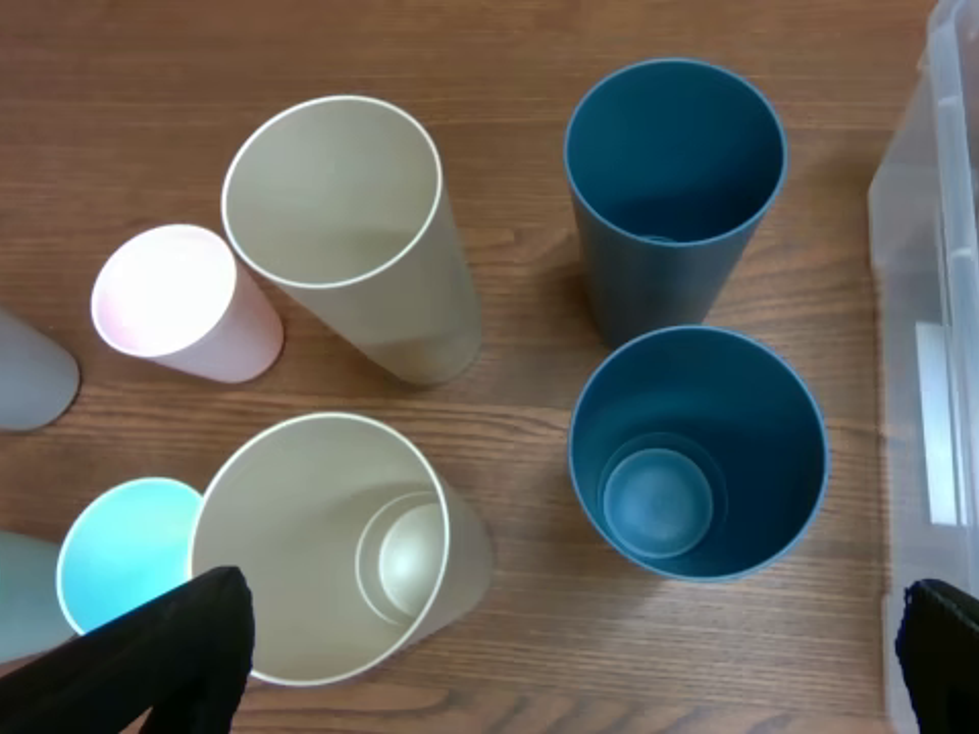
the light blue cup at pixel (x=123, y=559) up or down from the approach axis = down
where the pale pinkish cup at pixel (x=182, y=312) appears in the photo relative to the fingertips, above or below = above
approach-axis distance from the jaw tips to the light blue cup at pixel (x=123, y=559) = 188 millimetres
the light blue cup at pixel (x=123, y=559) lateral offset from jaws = 236 millimetres left
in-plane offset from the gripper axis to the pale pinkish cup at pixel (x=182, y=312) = 223 millimetres left, 61 millimetres down
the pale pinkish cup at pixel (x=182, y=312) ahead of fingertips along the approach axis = 271 millimetres
